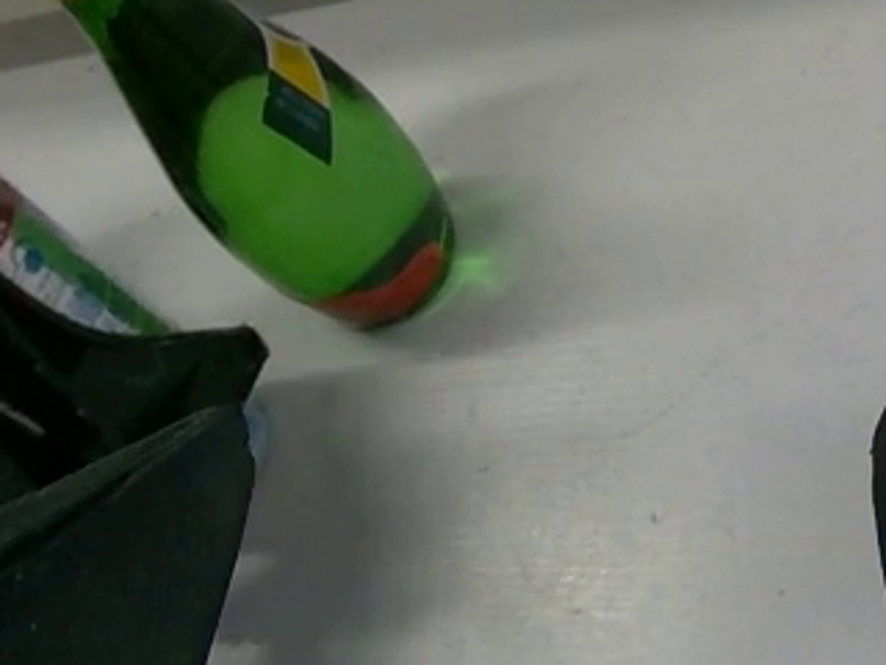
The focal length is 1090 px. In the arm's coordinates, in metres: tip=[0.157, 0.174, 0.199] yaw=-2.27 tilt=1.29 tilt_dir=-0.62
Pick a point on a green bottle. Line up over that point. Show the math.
Green bottle: pixel (275, 145)
Where the gripper would land: (770, 620)
Offset right in the picture ≈ -0.111 m
Offset up in the picture ≈ 0.116 m
Picture right, in the arm's axes = (cos(yaw), sin(yaw)) = (cos(-2.27), sin(-2.27)) = (-0.644, -0.765)
Picture up, in the arm's axes = (-sin(yaw), cos(yaw)) = (0.765, -0.644)
Move = offset right * picture right + offset up * picture up = -0.111 * (-0.644, -0.765) + 0.116 * (0.765, -0.644) = (0.160, 0.010) m
New position = tip + move = (0.157, 0.174) + (0.160, 0.010) = (0.317, 0.184) m
Length of the move = sqrt(0.160^2 + 0.010^2) = 0.160 m
Lined up already (within 0.02 m)? 0.160 >= 0.02, so no
